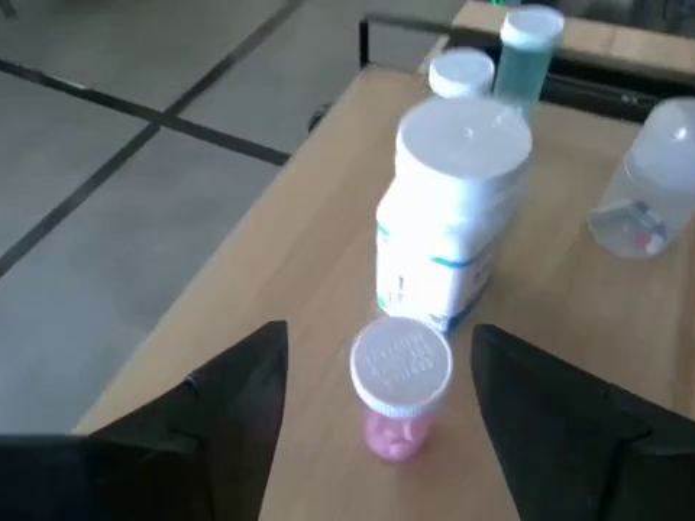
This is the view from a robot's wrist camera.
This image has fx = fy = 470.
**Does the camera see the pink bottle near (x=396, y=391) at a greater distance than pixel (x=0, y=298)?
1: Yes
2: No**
2

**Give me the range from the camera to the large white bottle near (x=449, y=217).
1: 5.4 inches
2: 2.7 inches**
1

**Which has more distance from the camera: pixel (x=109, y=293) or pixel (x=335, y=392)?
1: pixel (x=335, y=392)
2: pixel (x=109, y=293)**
2

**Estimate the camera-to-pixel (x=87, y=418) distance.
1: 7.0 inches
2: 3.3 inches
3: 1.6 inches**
1

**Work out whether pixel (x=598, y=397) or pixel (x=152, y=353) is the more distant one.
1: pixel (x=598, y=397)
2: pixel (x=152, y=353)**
2

